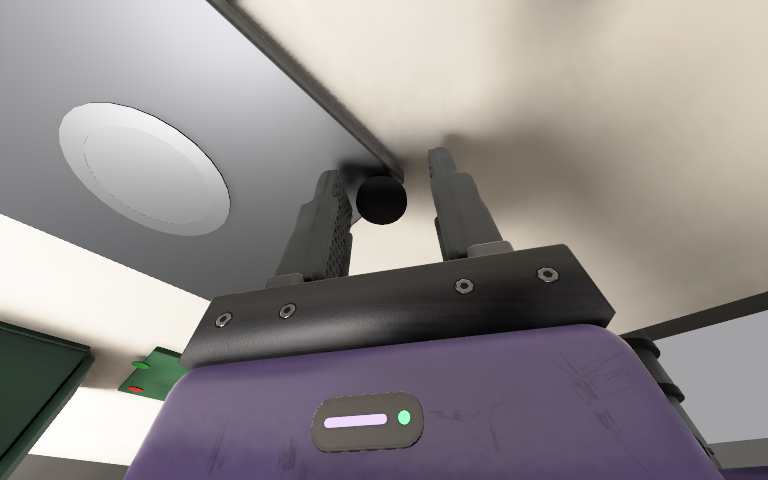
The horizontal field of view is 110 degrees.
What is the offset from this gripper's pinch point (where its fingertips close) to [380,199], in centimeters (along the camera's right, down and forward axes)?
(-0.4, 1.1, -0.8)

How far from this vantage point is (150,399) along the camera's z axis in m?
0.51

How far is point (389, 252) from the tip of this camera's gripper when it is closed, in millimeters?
87

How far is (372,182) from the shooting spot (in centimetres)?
13.9

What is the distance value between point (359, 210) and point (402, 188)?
0.086 feet

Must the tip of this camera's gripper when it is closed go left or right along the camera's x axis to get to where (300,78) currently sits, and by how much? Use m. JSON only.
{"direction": "left", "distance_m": 0.043}

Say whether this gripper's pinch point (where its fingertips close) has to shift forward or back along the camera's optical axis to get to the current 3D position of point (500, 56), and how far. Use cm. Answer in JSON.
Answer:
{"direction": "back", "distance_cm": 1.9}

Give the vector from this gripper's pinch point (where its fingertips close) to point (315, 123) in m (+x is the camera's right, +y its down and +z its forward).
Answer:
(-0.038, -0.029, -0.009)

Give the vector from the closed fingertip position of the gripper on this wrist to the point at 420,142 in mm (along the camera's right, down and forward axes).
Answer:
(20, -26, 11)

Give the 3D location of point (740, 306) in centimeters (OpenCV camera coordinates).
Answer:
(200.4, 37.4, 152.2)

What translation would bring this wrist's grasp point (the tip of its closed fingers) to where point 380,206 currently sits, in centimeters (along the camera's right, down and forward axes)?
(-0.4, 1.4, -0.5)

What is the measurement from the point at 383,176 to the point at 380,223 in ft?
0.09

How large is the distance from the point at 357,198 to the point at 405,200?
0.03 meters

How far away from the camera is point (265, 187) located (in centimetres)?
16.9

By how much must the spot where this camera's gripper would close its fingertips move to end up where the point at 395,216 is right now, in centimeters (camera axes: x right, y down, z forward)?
(0.5, 1.9, -0.1)

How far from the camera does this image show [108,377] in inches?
17.24

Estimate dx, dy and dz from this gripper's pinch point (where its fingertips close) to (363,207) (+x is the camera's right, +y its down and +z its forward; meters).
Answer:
(-0.013, 0.015, -0.005)

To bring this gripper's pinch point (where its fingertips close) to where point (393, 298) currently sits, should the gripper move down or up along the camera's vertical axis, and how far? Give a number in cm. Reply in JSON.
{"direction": "down", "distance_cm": 4.6}

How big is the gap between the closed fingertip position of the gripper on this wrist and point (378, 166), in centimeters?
1.4

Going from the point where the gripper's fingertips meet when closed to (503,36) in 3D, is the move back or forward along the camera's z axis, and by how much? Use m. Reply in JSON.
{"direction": "back", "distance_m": 0.024}
